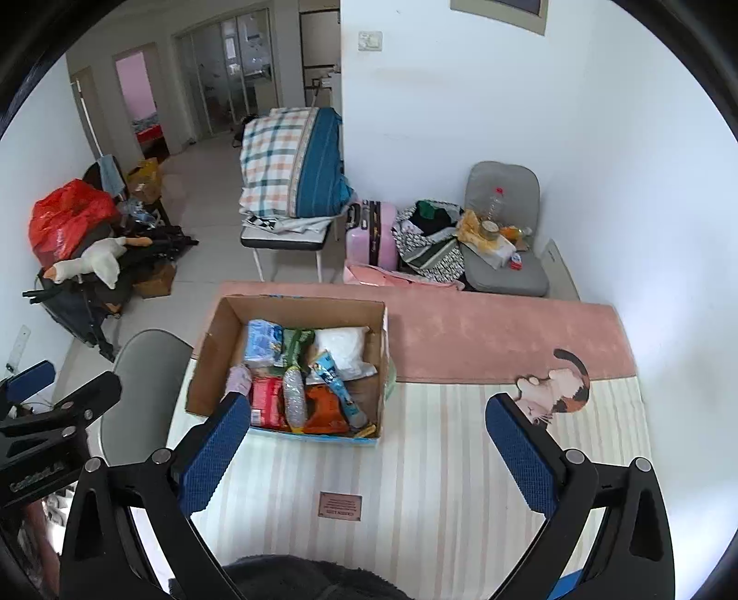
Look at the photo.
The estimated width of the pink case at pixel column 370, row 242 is 0.19 m.
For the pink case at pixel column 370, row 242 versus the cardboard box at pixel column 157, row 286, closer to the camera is the pink case.
